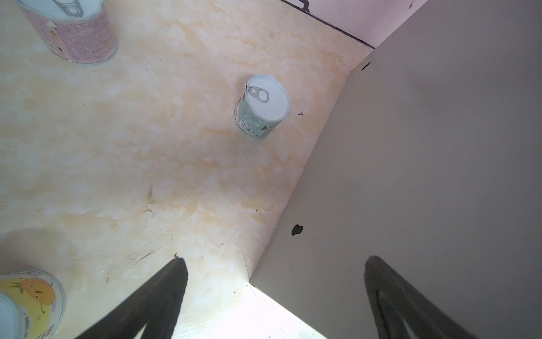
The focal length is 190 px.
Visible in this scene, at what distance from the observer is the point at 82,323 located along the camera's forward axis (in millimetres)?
186

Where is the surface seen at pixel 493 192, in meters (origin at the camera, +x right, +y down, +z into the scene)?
(0.117, 0.016, 0.101)

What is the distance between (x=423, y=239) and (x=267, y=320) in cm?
23.4

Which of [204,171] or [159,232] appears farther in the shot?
[204,171]

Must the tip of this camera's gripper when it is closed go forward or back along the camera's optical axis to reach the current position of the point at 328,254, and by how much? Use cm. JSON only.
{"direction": "forward", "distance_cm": 7.9}

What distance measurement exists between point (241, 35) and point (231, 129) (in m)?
0.198

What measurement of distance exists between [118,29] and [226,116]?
0.189 meters

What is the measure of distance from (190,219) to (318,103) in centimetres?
33.2

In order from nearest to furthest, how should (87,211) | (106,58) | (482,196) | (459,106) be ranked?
(482,196) < (459,106) < (87,211) < (106,58)

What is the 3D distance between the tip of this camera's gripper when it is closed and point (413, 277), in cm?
8.2

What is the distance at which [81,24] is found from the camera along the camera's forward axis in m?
0.207

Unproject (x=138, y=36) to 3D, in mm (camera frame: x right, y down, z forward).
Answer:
(-205, -176, 285)

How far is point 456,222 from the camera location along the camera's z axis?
0.106 m

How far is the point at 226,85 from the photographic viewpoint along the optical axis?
0.331 m

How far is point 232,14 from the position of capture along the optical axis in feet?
1.256

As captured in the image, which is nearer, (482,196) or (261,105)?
(482,196)

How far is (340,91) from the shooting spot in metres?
0.469

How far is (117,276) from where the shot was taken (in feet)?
0.672

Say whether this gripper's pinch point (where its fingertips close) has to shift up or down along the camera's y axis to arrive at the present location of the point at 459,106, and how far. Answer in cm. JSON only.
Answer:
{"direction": "up", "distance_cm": 9.2}

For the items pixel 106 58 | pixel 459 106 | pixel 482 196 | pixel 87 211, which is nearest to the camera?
pixel 482 196

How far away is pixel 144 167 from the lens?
243 mm

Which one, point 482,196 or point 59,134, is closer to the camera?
point 482,196

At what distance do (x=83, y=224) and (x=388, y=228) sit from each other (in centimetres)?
29.7

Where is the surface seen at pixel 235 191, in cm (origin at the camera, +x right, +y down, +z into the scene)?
(-5.8, 4.2, 28.6)

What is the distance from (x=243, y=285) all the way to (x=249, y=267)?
0.86 inches

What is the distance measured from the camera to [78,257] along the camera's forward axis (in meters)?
0.196

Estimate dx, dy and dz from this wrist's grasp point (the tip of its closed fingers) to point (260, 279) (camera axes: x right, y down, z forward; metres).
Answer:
(-0.017, 0.090, 0.148)
